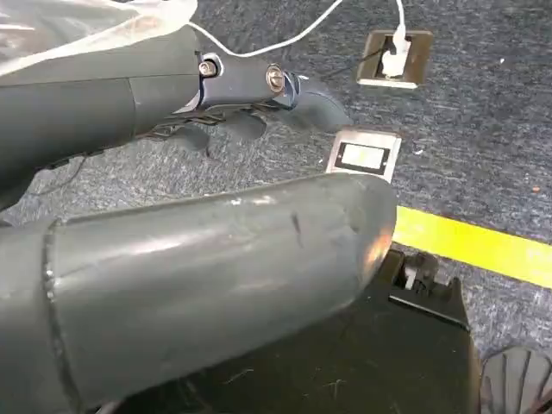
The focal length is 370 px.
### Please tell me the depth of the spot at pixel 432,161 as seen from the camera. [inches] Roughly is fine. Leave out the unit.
25

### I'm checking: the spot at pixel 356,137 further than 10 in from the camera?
yes

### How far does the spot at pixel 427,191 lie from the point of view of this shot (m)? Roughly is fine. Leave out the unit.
0.63

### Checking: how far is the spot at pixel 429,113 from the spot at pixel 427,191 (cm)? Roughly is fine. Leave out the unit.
15

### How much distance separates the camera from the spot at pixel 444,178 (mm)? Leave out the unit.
629

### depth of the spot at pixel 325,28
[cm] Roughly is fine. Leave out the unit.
80

